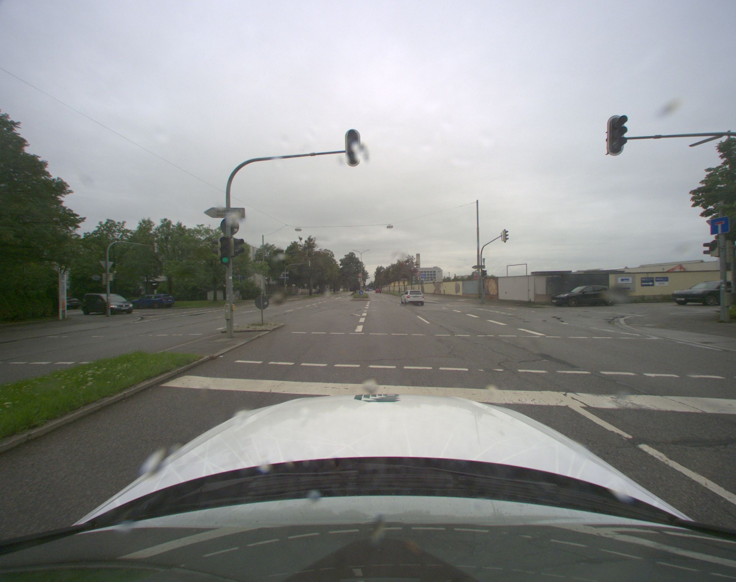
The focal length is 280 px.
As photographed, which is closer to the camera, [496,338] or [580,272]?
[496,338]

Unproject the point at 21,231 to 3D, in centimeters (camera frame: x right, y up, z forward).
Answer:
(-1682, 272, 1318)

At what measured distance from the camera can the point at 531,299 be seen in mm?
24667

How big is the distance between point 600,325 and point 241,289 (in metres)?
48.3

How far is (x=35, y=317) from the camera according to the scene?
15.7 meters

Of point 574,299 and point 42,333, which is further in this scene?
point 574,299

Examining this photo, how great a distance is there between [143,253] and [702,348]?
43977 millimetres

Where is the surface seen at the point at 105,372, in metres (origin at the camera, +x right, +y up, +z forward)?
(-4.19, -1.29, 4.31)

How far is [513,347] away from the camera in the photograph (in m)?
7.16

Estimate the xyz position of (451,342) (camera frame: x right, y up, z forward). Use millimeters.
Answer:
(2246, -1483, 7867)

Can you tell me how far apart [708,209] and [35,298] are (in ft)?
112

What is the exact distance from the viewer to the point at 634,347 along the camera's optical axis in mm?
7041

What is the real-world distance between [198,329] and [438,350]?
10573 mm

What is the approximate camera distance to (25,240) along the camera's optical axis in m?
14.4

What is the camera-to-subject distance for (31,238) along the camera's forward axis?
44.5 ft

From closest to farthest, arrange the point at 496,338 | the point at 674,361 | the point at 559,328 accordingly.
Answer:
the point at 674,361 < the point at 496,338 < the point at 559,328

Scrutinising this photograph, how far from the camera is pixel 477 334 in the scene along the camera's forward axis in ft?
30.0

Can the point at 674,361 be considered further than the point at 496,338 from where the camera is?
No

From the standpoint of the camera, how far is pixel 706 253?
1061 cm

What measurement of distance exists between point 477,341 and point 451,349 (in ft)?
4.76

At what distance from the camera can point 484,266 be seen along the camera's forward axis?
2628 centimetres

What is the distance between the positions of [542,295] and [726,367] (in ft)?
69.9

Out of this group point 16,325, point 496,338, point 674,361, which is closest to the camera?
point 674,361
